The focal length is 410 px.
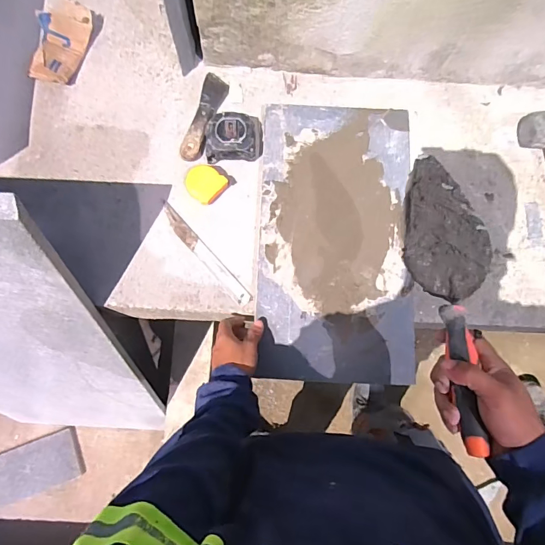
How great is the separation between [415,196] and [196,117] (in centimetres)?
43.8

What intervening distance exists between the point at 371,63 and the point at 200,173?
0.36 metres

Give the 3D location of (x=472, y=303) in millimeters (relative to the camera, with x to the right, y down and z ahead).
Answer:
(331, 51, 680)

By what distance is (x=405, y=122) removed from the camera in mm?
727

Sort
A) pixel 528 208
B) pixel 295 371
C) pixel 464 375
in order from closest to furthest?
pixel 464 375, pixel 295 371, pixel 528 208

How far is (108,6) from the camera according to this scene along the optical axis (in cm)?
79.8

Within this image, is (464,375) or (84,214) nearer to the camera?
(464,375)

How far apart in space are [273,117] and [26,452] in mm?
1186

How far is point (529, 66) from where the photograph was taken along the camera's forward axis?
0.70 meters

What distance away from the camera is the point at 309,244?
669 mm

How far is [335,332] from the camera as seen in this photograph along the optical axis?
2.114 ft

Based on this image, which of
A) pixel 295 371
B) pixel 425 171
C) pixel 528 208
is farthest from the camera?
pixel 528 208

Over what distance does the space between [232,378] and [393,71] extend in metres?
0.60

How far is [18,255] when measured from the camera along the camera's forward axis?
508mm

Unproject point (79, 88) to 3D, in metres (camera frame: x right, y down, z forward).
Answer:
(-0.356, -0.339, 0.757)

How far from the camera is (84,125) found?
736mm

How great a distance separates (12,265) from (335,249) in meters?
0.46

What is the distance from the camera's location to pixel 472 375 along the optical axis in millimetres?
380

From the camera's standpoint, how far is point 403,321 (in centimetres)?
64.9

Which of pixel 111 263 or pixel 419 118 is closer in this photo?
pixel 111 263

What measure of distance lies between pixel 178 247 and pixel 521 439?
20.79 inches

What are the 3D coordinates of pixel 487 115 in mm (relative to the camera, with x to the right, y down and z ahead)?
(389, -283, 742)

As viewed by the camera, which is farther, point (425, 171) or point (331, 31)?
point (331, 31)
